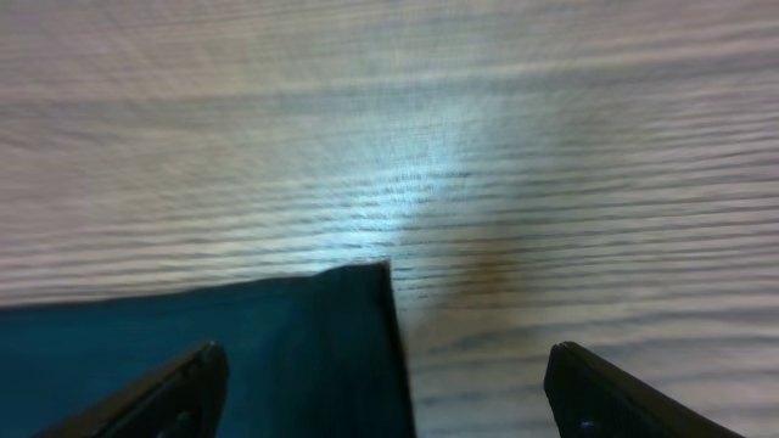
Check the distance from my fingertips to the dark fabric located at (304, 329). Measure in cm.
About 5.8 centimetres

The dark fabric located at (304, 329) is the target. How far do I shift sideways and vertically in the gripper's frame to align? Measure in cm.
3.0 centimetres to the left and 2.6 centimetres down

